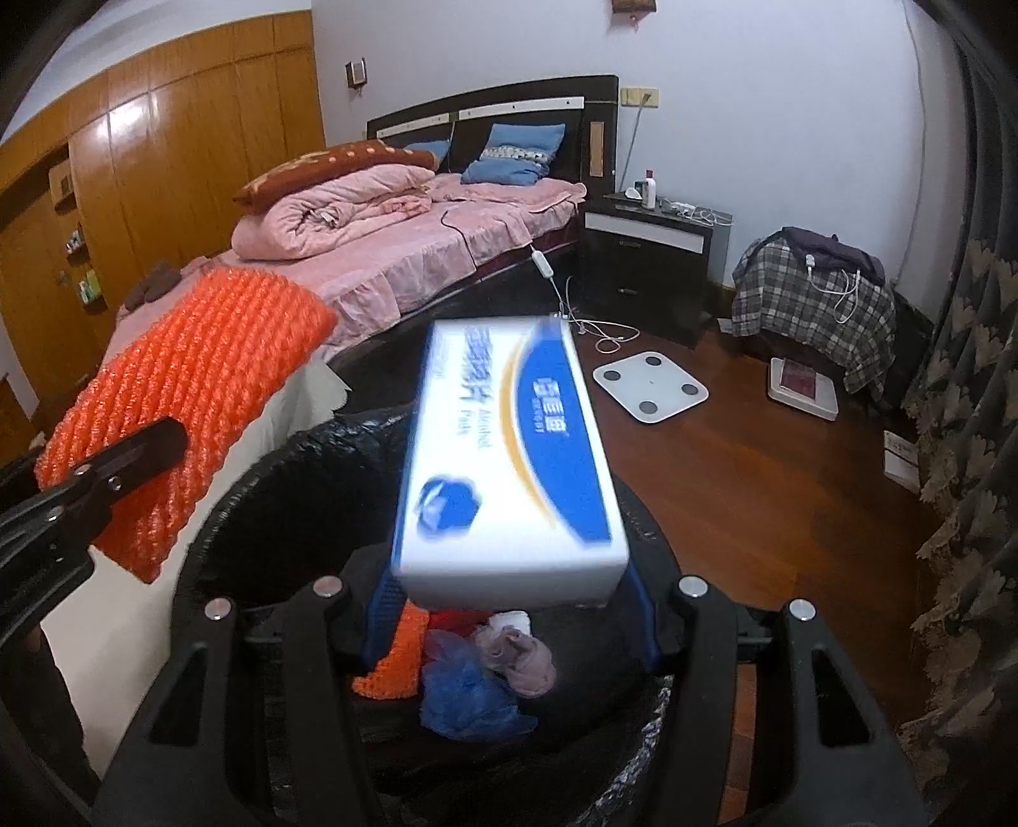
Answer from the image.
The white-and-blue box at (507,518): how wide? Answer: 52 millimeters
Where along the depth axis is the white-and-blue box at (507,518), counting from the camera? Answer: 88 millimeters
